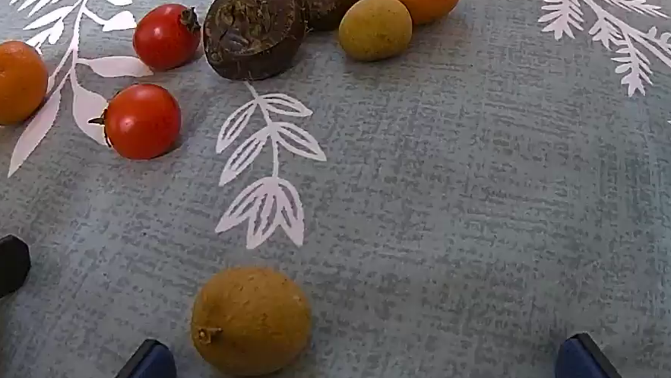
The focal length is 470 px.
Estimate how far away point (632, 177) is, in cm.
13.6
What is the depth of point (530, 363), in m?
0.107
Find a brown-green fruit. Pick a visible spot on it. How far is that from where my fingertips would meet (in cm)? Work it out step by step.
Where the fingertips would meet: pixel (369, 337), depth: about 12.9 cm
Brown-green fruit: pixel (248, 312), depth: about 9.8 cm
Forward = object depth - fingertip depth = 9.8 - 12.9 = -3.1 cm
Right of the fingertips: about -2.7 cm
Down from the fingertips: about -1.4 cm
Total distance = sqrt(forward^2 + right^2 + down^2) = sqrt((-3.1)^2 + (-2.7)^2 + (-1.4)^2) = 4.3 cm
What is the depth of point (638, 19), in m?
0.188
